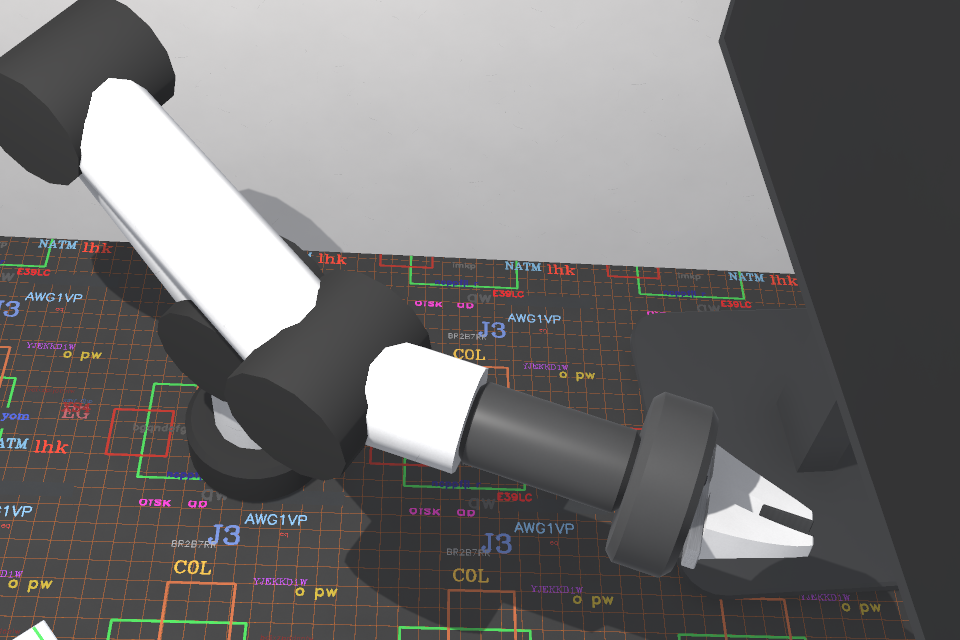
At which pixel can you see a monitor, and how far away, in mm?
(868, 295), 687 mm

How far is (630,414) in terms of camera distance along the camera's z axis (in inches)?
33.61

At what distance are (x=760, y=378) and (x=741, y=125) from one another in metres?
0.257

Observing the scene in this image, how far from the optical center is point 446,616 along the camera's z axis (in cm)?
75.2

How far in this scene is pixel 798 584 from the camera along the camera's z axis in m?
0.774

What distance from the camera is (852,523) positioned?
0.804m

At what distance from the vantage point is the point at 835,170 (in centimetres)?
72.5

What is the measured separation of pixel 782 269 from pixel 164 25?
0.595 meters

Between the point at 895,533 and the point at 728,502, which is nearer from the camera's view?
the point at 728,502

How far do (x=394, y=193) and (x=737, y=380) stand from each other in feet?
1.210

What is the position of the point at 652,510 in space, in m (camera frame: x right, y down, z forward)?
(0.074, 0.081, 0.536)

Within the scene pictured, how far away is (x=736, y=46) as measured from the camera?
0.887 m

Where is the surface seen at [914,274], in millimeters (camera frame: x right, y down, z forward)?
(219, -23, 633)

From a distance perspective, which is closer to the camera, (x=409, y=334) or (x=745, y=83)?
(x=409, y=334)

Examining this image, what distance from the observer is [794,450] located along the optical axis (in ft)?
2.713

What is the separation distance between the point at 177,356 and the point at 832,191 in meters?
0.387

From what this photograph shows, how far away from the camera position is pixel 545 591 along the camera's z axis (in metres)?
0.768
